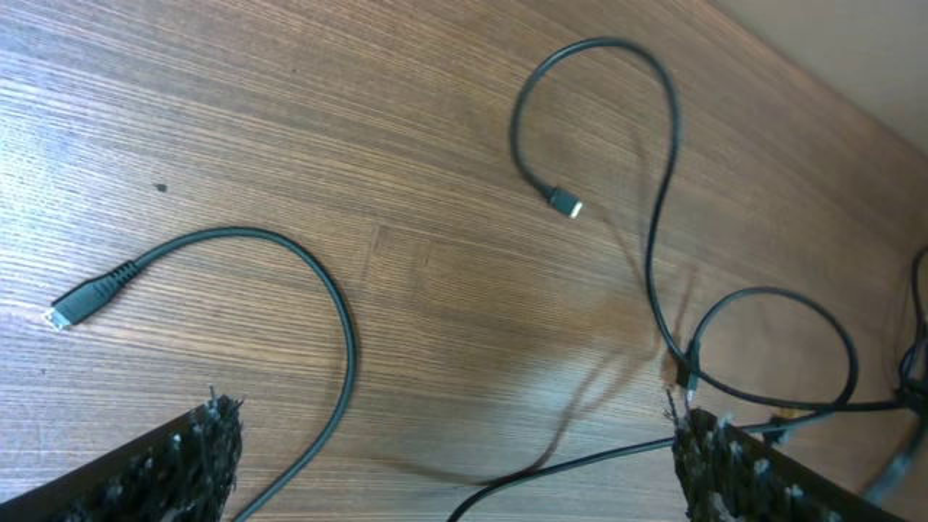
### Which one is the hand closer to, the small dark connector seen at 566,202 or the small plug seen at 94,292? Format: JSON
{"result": "small plug"}

